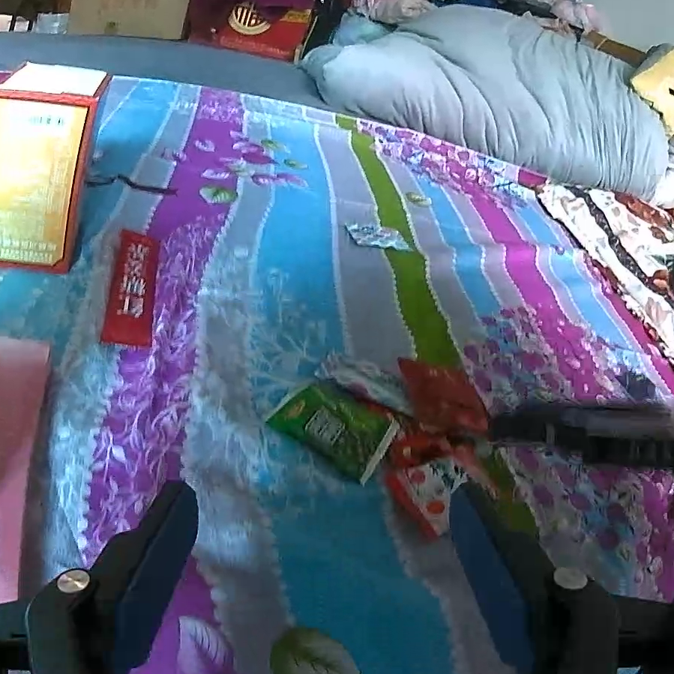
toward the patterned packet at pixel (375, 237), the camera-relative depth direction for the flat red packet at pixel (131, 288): farther
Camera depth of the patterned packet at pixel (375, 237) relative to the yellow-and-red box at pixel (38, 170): farther.
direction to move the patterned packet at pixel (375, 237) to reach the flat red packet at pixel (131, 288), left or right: left
